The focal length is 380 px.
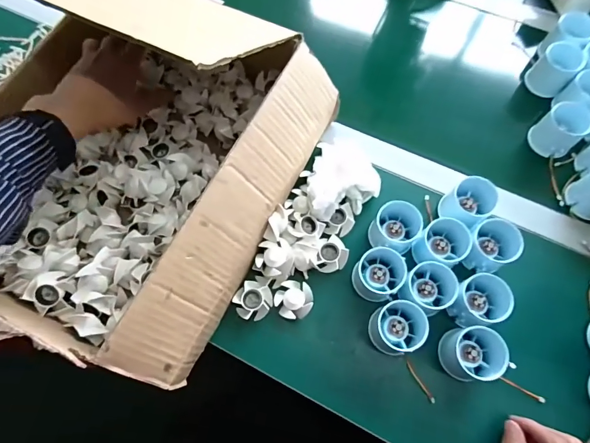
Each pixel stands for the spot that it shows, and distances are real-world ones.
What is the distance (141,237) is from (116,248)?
1.24 inches

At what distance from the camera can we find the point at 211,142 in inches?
19.89

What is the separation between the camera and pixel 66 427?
2.195 ft

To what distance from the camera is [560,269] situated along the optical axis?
0.484 meters

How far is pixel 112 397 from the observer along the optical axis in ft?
2.346

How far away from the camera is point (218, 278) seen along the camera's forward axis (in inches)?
15.31

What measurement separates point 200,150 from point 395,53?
59.9 cm

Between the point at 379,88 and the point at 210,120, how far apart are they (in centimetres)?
63.1

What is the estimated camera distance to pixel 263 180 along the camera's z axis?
1.372 ft

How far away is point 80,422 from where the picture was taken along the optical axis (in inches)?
26.90

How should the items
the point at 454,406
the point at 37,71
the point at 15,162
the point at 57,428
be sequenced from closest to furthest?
1. the point at 15,162
2. the point at 454,406
3. the point at 37,71
4. the point at 57,428

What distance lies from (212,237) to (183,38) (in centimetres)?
24.5

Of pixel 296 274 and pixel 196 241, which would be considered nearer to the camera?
pixel 196 241

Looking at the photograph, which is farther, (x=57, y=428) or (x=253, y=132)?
(x=57, y=428)

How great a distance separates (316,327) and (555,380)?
0.288 meters

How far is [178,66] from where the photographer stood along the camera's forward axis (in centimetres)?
53.5

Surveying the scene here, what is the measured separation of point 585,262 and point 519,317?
104 millimetres

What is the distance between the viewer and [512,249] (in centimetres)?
43.0

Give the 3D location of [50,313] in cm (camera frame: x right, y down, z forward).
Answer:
(-26.1, 9.9, 40.5)

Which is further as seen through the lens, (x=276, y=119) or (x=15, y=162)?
(x=276, y=119)

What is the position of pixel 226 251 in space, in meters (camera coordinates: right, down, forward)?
(-0.071, 0.031, 0.394)

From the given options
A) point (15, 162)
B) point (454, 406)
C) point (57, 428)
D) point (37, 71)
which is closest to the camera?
point (15, 162)

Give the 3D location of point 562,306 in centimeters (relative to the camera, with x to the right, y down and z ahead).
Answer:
(32.9, 10.5, 46.7)
